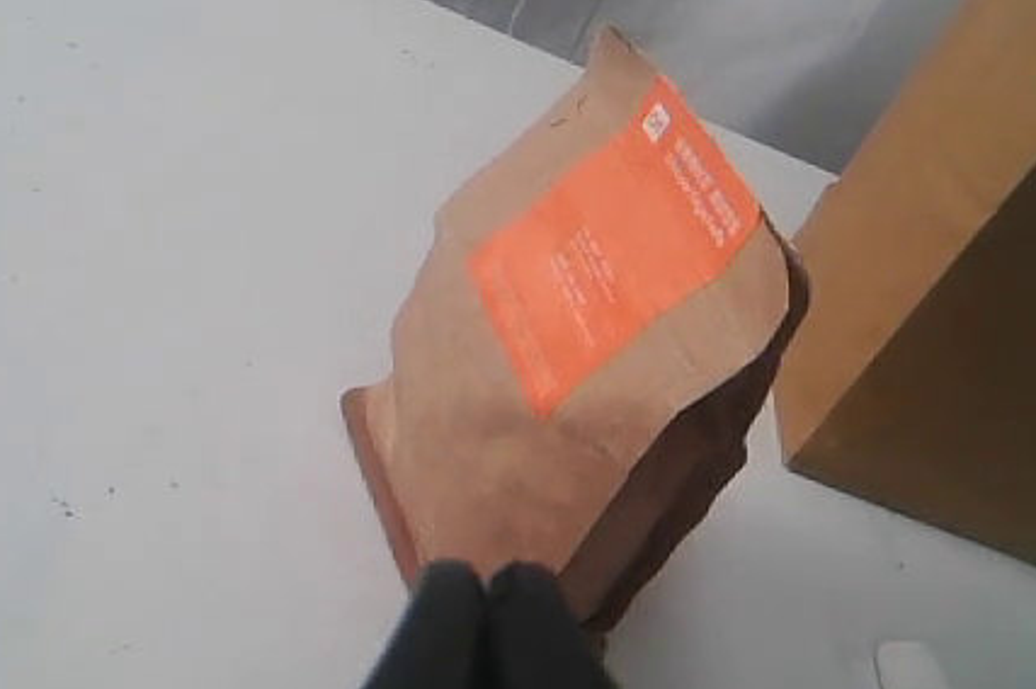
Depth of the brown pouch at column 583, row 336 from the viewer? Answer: 13.3 in
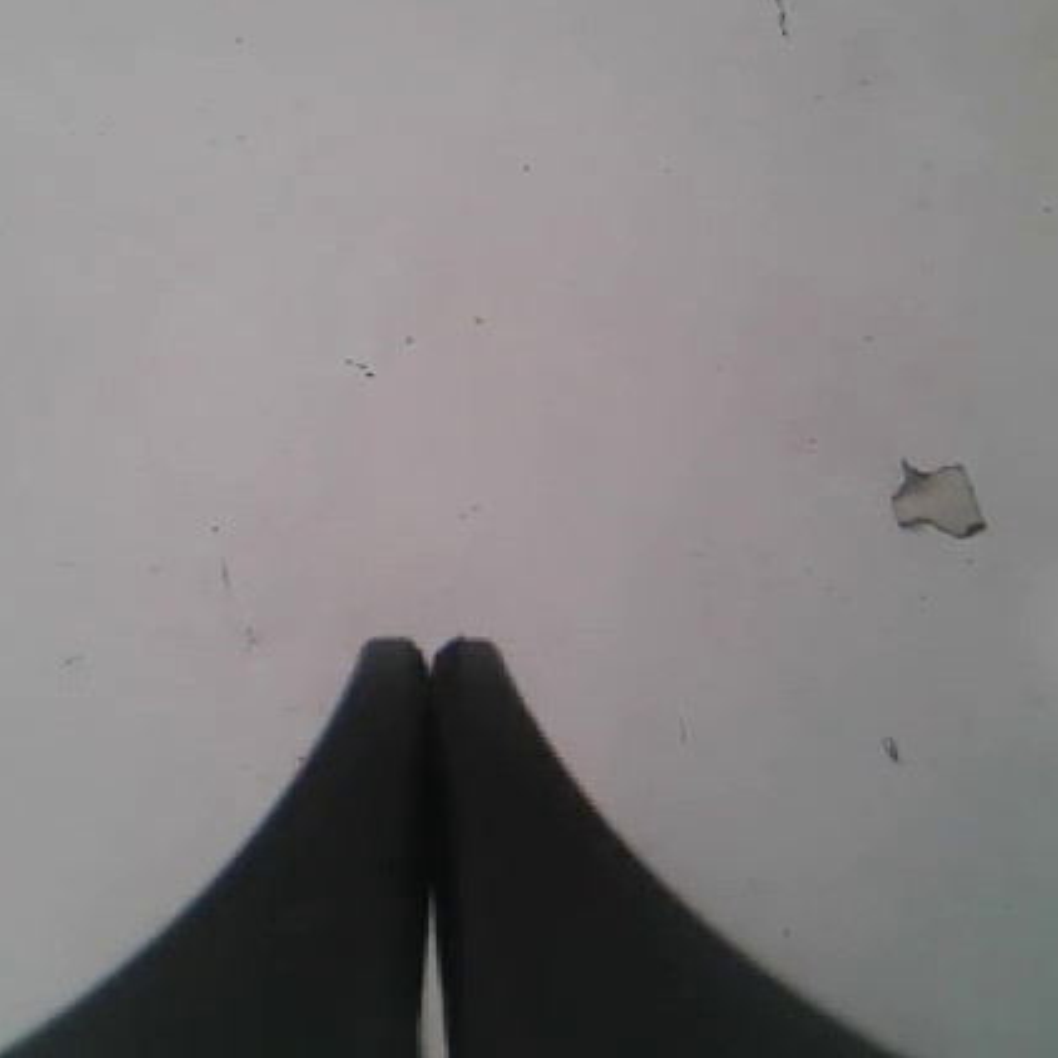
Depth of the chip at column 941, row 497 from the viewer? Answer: 11.6 in
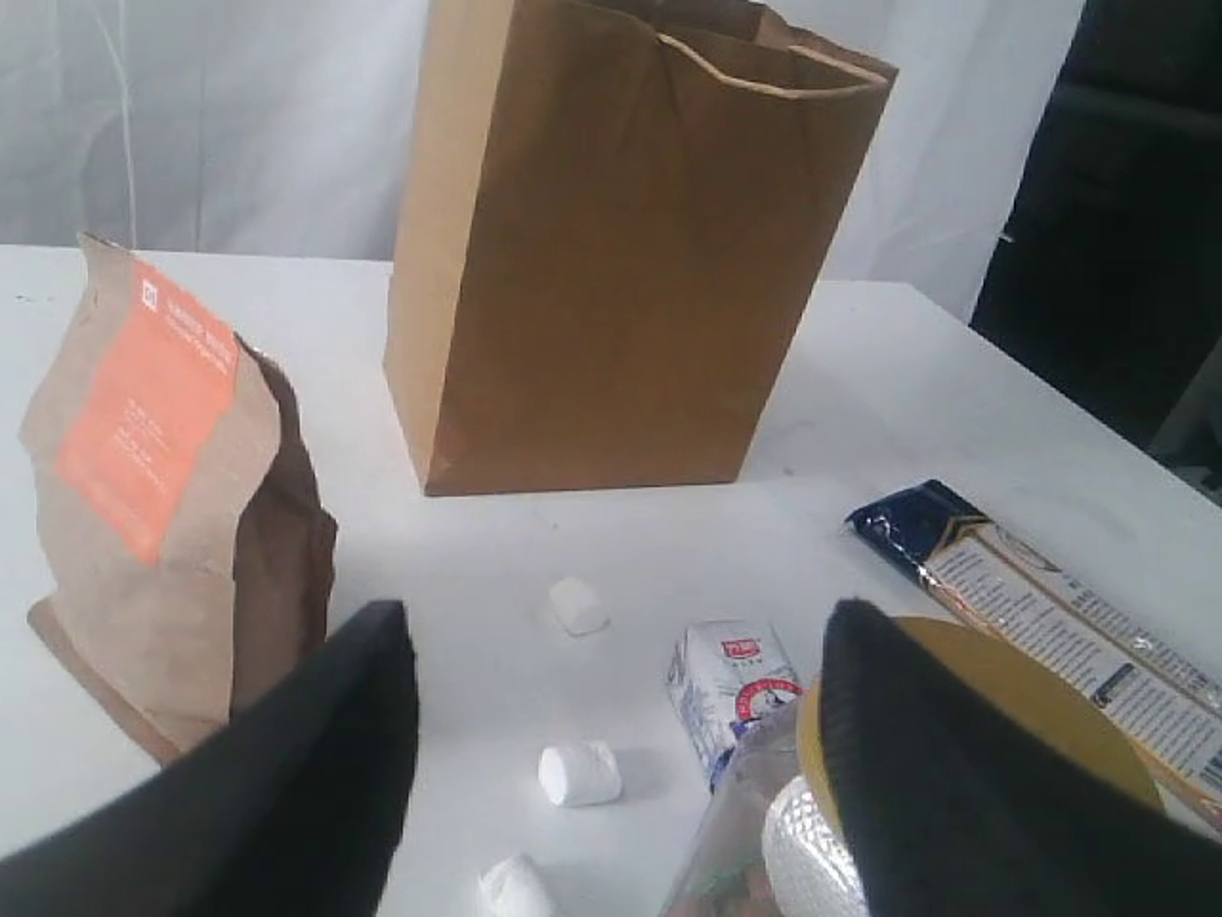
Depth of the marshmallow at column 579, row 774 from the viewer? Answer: 15.3 in
